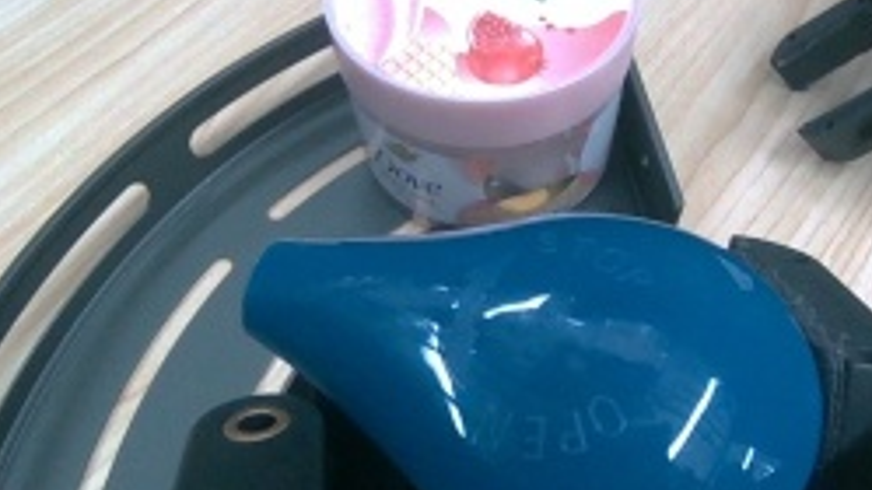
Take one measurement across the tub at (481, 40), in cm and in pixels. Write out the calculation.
True size ≈ 8.4 cm
Opposite edges: (341, 56), (632, 56)
Size in the image = 632 - 341 = 291 px
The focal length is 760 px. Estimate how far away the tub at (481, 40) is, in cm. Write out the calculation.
Depth = focal length * true size / size in the image = 760 * 8.4 / 291 = 21.9 cm
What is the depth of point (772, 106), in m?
0.302
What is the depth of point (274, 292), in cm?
7.9
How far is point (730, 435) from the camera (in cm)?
6.8
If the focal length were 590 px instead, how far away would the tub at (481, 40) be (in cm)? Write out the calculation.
Depth = focal length * true size / size in the image = 590 * 8.4 / 291 = 17.0 cm
